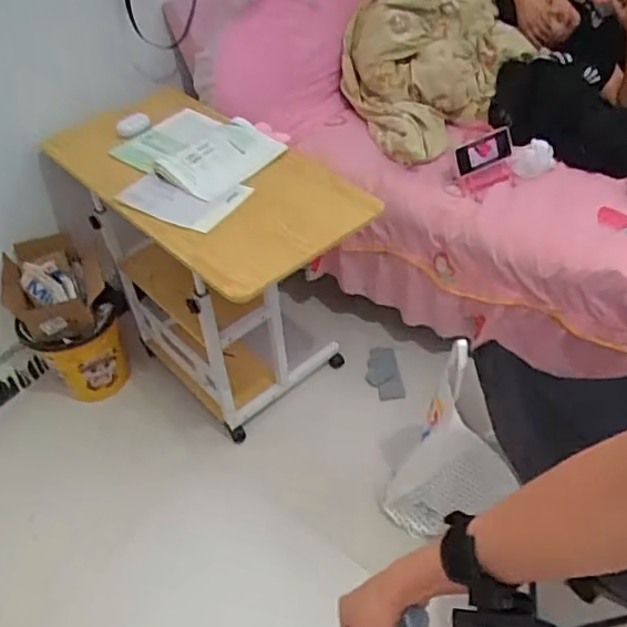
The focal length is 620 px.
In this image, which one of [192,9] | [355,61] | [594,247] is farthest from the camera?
[355,61]

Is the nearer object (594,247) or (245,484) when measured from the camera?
(594,247)

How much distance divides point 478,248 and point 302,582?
919mm

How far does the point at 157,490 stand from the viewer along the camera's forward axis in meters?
1.593

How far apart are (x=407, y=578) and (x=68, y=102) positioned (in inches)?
60.71

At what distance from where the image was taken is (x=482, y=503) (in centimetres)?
126.8

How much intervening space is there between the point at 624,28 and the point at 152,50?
4.091 ft

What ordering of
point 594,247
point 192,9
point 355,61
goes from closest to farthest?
1. point 594,247
2. point 192,9
3. point 355,61

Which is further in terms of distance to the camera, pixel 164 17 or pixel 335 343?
pixel 335 343

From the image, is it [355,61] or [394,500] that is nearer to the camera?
[394,500]

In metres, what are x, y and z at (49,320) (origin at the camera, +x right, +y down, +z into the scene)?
(-0.645, 0.018, 1.516)

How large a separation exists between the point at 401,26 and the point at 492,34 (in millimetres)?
276

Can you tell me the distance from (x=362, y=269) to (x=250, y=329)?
0.386 meters

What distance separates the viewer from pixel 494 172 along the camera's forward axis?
1581 mm

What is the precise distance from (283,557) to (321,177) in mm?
931

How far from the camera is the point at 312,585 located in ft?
5.006

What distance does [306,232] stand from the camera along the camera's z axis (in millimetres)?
1233

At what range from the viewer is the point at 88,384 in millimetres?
1697

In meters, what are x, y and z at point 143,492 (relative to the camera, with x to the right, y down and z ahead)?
(-0.434, 0.457, 1.587)

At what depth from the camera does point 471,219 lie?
151.5cm

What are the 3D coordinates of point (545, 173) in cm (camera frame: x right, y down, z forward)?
(59.7, -36.0, 159.7)

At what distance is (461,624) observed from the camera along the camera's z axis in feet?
1.518

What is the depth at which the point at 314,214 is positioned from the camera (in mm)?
1264
